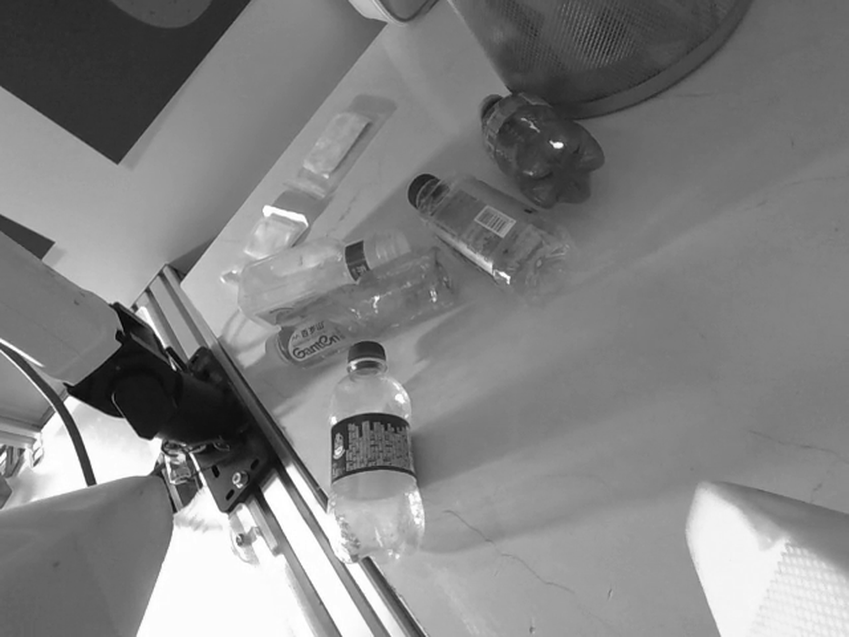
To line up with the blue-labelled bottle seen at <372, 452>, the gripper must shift left.
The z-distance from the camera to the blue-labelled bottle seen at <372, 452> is 341 mm.
